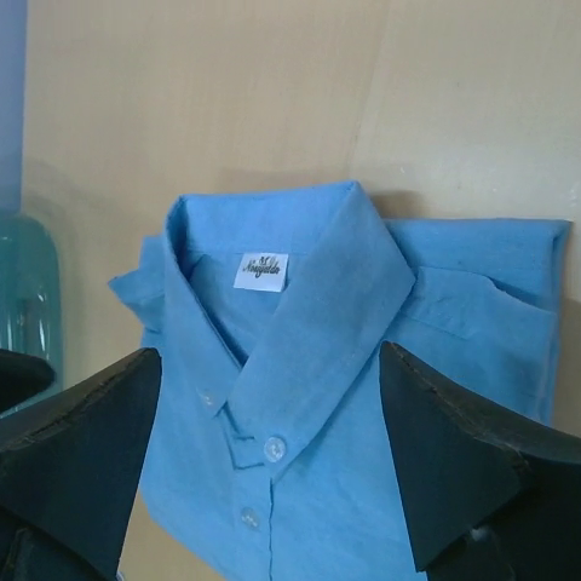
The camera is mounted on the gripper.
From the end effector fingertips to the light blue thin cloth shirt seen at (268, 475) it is 0.12 m.
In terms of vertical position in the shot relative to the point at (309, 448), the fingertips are further up.
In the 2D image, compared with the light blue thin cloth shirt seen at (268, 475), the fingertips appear higher.
